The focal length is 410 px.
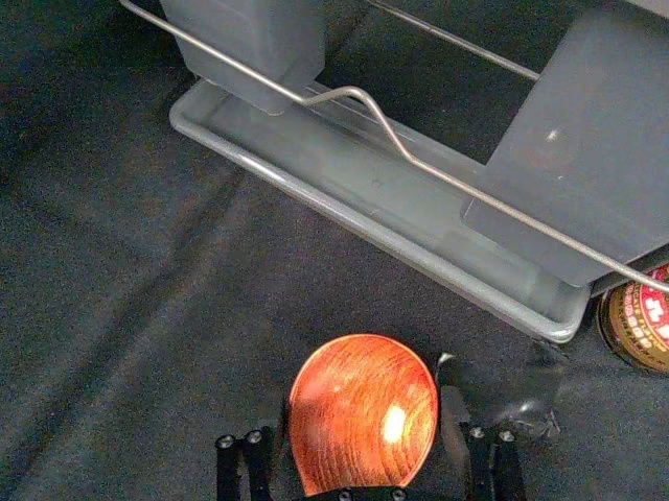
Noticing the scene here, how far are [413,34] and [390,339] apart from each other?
221 millimetres

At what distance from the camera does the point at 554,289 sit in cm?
20.1

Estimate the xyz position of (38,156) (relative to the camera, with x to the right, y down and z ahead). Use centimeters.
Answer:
(-17.7, -5.7, 24.5)

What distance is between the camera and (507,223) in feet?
0.550

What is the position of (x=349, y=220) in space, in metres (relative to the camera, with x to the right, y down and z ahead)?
(0.008, -0.016, 0.217)

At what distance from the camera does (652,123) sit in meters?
0.100

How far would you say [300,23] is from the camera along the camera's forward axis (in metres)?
0.170

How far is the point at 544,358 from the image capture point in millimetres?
202

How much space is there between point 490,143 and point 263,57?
156mm

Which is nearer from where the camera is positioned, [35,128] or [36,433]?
[36,433]

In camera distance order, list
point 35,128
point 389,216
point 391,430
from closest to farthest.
point 391,430 → point 389,216 → point 35,128

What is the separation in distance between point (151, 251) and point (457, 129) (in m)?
0.200

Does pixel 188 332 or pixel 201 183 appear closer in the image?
pixel 188 332

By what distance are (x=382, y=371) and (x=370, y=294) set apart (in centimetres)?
4.9

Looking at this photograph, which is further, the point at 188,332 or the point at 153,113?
the point at 153,113

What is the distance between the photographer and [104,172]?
0.791 feet

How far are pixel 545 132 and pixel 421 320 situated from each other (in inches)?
4.58

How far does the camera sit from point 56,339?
20.9 centimetres

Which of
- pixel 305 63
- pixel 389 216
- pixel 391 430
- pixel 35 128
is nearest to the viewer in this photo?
pixel 391 430

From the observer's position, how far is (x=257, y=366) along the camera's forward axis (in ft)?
0.672

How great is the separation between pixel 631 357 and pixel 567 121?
136 millimetres

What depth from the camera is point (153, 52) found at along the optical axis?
0.885 ft

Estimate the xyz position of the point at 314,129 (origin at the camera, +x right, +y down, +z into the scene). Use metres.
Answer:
(-0.011, -0.071, 0.239)
